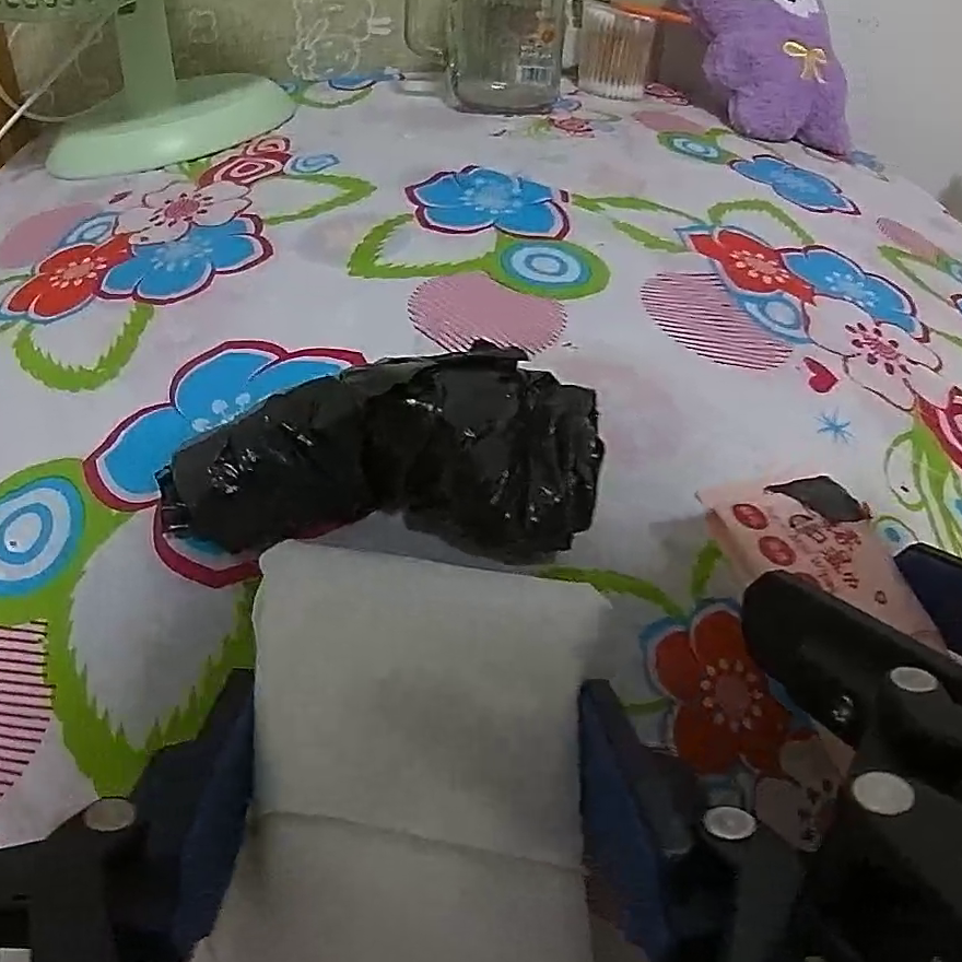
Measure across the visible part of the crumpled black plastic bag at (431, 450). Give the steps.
Physical span ≈ 9.3 cm
Edges: (188, 442), (603, 456)
Apparent span = √((603 - 188)² + (456 - 442)²) = 415 px
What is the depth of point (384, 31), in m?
0.438
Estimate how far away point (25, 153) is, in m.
0.394
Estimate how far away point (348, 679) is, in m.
0.110
